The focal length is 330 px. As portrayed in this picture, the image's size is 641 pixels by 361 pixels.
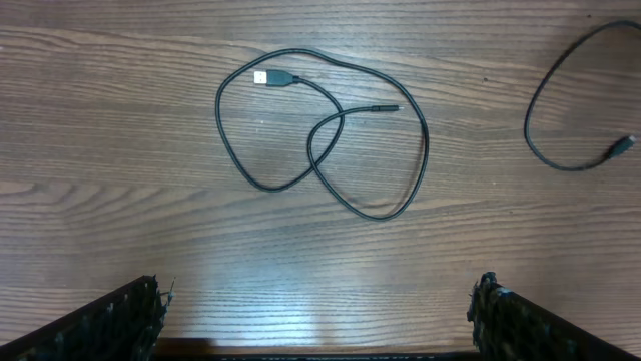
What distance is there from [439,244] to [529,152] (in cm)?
15.6

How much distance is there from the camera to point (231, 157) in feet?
1.192

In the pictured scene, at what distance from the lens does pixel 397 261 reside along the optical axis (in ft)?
1.313

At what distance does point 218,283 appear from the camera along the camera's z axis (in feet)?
1.265

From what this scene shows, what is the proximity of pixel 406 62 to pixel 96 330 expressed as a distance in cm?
36.9

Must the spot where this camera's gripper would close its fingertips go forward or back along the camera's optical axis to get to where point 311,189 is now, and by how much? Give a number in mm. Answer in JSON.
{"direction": "forward", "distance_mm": 283}

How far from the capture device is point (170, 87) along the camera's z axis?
13.73 inches

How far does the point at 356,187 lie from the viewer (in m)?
0.382

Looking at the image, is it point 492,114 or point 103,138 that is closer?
point 103,138

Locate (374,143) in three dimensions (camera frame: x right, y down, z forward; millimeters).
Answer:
(60, -43, 376)

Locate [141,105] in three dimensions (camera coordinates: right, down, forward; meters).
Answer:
(-0.194, -0.081, 0.349)

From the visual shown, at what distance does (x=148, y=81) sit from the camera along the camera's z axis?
1.135 ft

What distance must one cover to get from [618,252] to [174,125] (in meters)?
0.577

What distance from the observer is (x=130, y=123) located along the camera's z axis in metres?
0.351

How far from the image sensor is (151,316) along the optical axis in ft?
0.300

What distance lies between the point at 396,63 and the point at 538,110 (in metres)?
0.184

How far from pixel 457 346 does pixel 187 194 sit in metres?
0.391

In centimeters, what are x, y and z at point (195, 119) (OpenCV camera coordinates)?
(-13.8, -6.7, 35.6)

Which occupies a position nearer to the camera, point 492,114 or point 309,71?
point 309,71

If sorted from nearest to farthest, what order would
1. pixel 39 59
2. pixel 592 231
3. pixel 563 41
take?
pixel 39 59
pixel 563 41
pixel 592 231

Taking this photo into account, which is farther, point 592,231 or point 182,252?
point 592,231

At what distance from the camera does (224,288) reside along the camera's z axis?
1.270 ft

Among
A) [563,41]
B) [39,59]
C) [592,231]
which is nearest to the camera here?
[39,59]

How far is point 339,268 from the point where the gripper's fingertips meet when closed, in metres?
0.309

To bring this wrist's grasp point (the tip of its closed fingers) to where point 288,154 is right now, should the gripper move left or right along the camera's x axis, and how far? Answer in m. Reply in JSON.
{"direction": "left", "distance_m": 0.036}

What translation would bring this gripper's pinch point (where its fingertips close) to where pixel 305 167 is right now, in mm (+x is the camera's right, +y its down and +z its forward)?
(-17, -49, 279)

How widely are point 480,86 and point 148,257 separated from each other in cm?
43.3
